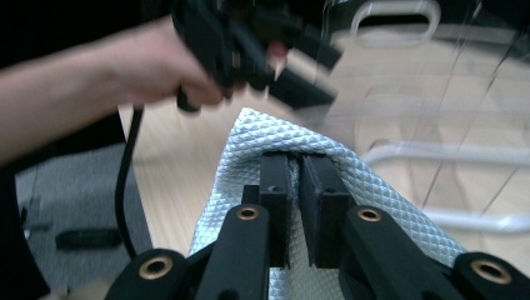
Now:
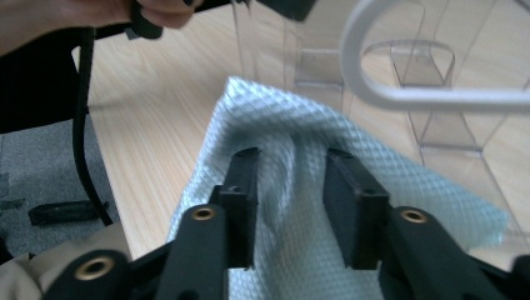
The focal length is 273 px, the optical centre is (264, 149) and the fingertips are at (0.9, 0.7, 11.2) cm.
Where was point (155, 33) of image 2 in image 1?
[193, 108]
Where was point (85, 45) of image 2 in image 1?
[137, 112]
